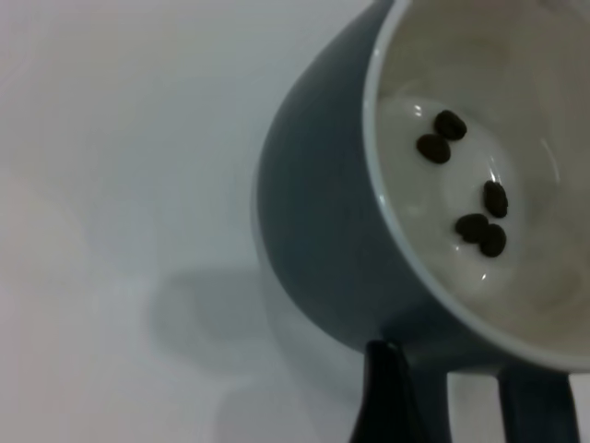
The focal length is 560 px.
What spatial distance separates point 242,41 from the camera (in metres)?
0.178

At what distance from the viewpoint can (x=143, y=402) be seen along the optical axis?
0.536 feet

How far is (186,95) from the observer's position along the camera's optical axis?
173 millimetres

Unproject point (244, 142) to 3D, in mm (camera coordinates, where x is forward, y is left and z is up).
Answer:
(176, 14, 26)

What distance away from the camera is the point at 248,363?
0.171 meters

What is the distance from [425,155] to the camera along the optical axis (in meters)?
0.188

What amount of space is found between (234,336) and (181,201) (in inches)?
1.73

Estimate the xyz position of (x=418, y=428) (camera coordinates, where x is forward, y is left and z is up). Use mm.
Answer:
(91, -21, -33)

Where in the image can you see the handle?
(426, 393)

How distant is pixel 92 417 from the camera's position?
0.526 feet

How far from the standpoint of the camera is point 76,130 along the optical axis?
165 millimetres

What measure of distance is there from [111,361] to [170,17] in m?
0.104

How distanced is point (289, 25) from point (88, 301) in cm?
10.6

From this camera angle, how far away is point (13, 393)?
15.6 centimetres

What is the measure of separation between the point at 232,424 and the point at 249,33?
0.396ft
